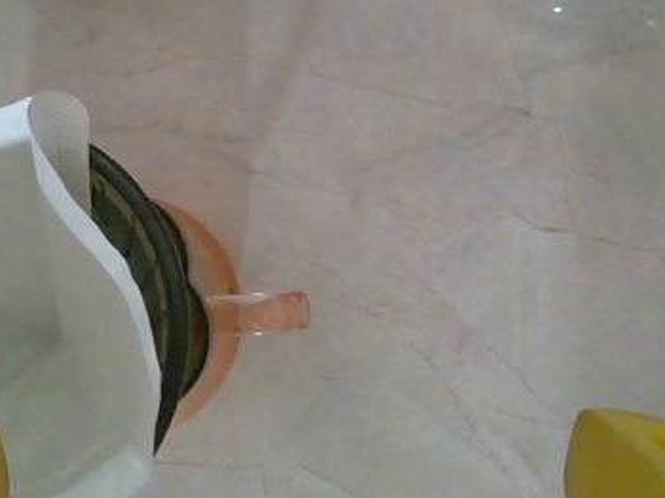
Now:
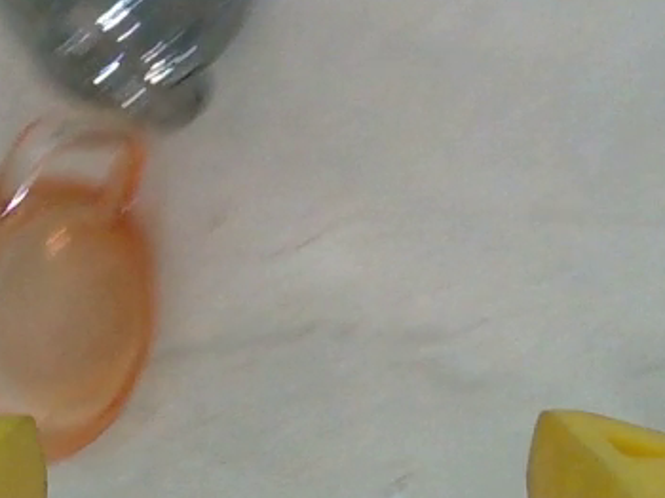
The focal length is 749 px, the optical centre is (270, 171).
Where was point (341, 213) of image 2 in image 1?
[183, 51]
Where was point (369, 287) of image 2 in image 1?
[196, 103]
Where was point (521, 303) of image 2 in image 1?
[292, 125]
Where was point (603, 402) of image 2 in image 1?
[328, 186]
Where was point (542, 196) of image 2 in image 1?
[316, 62]
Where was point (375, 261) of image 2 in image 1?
[203, 86]
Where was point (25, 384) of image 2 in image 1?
out of view
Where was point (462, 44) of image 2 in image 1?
out of view
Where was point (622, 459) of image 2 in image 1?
on the gripper
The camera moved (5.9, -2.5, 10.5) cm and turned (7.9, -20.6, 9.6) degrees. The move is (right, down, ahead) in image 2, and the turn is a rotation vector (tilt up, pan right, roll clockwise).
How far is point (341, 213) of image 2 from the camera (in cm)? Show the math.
Match in image 1: (183, 51)
Lens distortion: small
Corrected for the turn = (183, 51) rotated by (-7.9, 20.6, -9.6) degrees = (444, 148)
Parallax in x = 444 - 341 = 103 px
Pixels from centre = 444 - 270 = 174 px
Depth = (focal length * move right - pixels from centre * move ahead) / parallax = (749 * 5.9 - 174 * 10.5) / 103 = (4419.1 - 1827) / 103 = 2592.1 / 103 = 25.2 cm
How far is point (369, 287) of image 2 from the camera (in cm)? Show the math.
Match in image 1: (196, 103)
Lens distortion: small
Corrected for the turn = (196, 103) rotated by (-7.9, 20.6, -9.6) degrees = (467, 197)
Parallax in x = 467 - 369 = 98 px
Pixels from centre = 467 - 270 = 197 px
Depth = (focal length * move right - pixels from centre * move ahead) / parallax = (749 * 5.9 - 197 * 10.5) / 98 = (4419.1 - 2068.5) / 98 = 2350.6 / 98 = 24.0 cm
